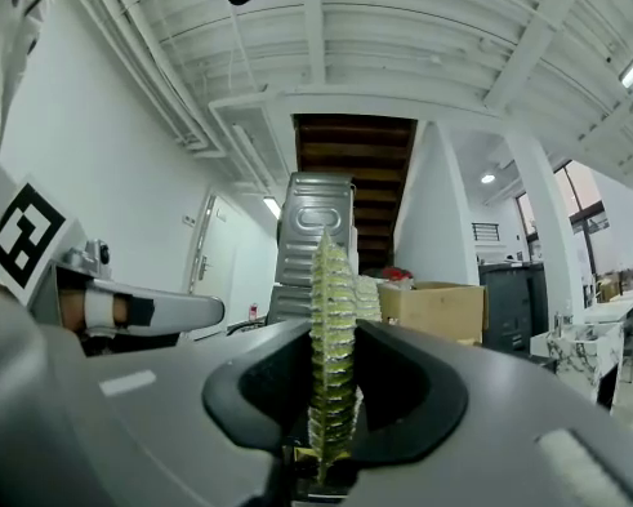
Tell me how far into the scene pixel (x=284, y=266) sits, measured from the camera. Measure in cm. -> 128
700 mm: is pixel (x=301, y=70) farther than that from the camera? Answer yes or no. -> yes
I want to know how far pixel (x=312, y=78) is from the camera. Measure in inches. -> 47
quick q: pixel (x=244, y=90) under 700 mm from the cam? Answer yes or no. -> no
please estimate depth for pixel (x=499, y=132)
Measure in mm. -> 1197
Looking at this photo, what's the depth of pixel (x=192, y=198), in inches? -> 88
